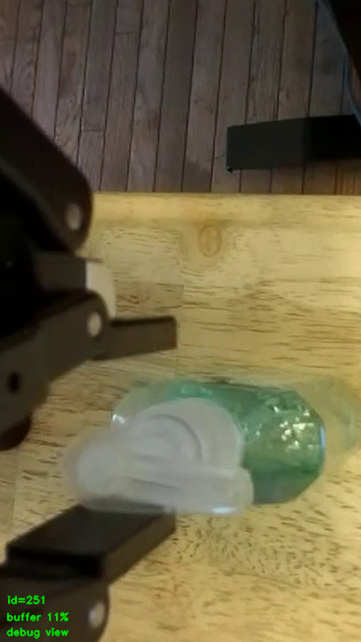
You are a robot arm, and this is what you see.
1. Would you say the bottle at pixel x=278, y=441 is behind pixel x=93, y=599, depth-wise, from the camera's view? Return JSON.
{"result": true}
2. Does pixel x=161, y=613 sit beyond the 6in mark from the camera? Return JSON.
{"result": true}
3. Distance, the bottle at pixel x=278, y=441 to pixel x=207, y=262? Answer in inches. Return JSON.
{"result_in": 5.8}
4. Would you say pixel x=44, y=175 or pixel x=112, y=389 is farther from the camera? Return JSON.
{"result": "pixel x=112, y=389"}
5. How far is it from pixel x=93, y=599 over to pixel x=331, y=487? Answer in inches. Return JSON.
{"result_in": 7.9}
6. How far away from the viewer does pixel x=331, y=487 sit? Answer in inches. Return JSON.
{"result_in": 12.3}
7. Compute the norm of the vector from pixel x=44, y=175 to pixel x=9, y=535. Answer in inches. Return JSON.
{"result_in": 11.7}
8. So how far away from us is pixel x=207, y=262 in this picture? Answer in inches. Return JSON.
{"result_in": 13.3}
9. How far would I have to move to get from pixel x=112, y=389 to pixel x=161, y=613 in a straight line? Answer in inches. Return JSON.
{"result_in": 4.2}
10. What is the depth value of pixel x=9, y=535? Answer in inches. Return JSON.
{"result_in": 14.6}
